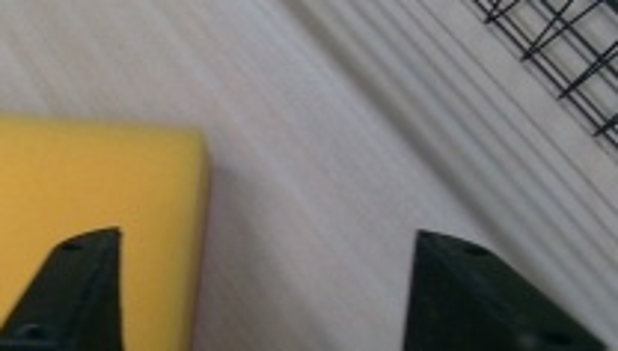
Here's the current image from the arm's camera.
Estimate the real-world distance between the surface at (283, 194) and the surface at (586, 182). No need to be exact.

about 3 in

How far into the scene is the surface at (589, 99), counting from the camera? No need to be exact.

about 7 in

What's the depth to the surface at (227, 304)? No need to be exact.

about 6 in

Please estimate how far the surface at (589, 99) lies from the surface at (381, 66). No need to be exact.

about 2 in

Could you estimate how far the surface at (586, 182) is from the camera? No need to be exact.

about 7 in

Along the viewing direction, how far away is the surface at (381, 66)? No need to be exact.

about 7 in

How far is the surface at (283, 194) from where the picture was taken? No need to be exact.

about 6 in

